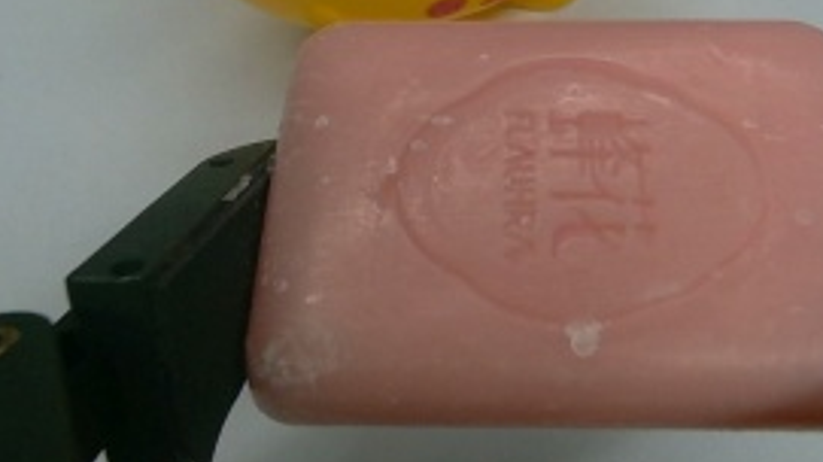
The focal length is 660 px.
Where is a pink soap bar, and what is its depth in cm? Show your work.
Position in the image: (578, 247)
Opposite edges: (581, 25), (581, 424)
Size in pixels = 424 - 25 = 399 px
Real size ~ 4.8 cm
Depth = focal length * real size / size in pixels = 660 * 4.8 / 399 = 7.9 cm
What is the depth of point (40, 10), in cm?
19.2
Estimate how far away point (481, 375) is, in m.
0.07
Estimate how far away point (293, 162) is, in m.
0.08
